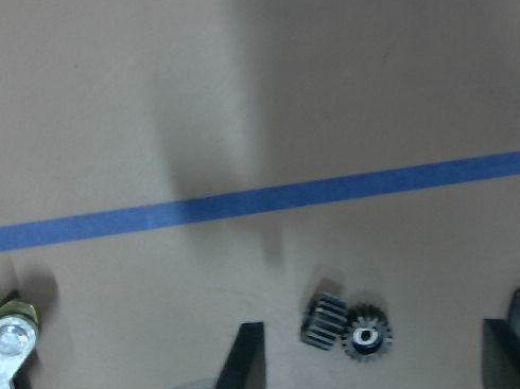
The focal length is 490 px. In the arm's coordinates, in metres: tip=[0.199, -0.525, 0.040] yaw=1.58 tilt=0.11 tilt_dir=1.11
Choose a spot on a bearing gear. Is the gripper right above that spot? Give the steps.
Bearing gear: pixel (367, 336)
Going straight down, the gripper lands at: (352, 283)
Error right in the picture ~ 0.006 m
Error up in the picture ~ -0.022 m
Picture right, in the arm's axes = (cos(yaw), sin(yaw)) = (cos(1.58), sin(1.58)) = (-0.009, 1.000)
Picture up, in the arm's axes = (-sin(yaw), cos(yaw)) = (-1.000, -0.009)
Move = error right * picture right + error up * picture up = 0.006 * (-0.009, 1.000) + (-0.022) * (-1.000, -0.009) = (0.022, 0.006) m
Target = tip + move = (0.199, -0.525) + (0.022, 0.006) = (0.221, -0.519) m
Length of the move = sqrt(0.022**2 + 0.006**2) = 0.023 m
Lined up (within 0.02 m)? 0.023 >= 0.02, so no
